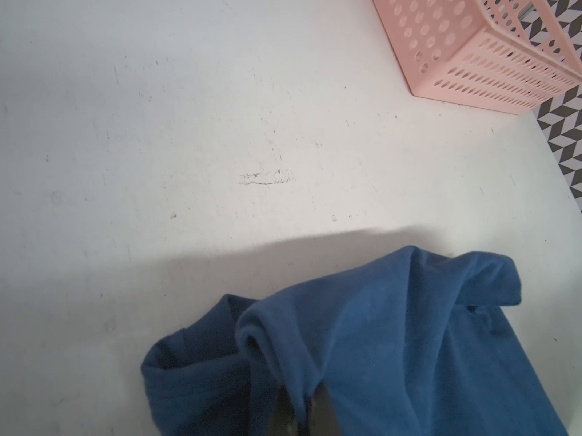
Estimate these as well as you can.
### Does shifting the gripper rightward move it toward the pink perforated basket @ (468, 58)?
yes

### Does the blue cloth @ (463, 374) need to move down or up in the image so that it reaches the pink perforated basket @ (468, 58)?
up

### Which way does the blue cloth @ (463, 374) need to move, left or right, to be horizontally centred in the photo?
left

